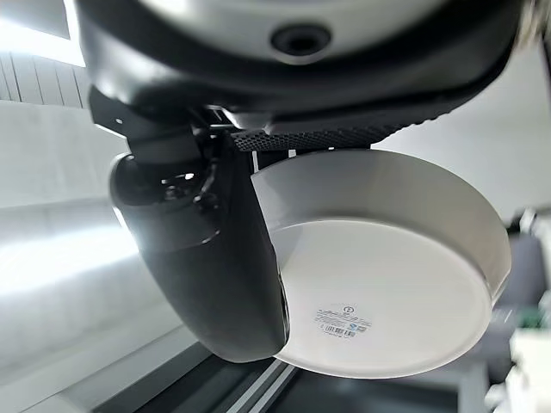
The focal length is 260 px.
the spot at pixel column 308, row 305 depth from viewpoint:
0.148 m.
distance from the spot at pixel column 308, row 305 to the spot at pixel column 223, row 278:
0.091 m.
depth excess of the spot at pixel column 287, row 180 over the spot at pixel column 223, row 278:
0.046 m.
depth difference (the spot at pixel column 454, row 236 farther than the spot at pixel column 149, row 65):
0.062 m.
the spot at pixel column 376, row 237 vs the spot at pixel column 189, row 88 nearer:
The spot at pixel column 189, row 88.
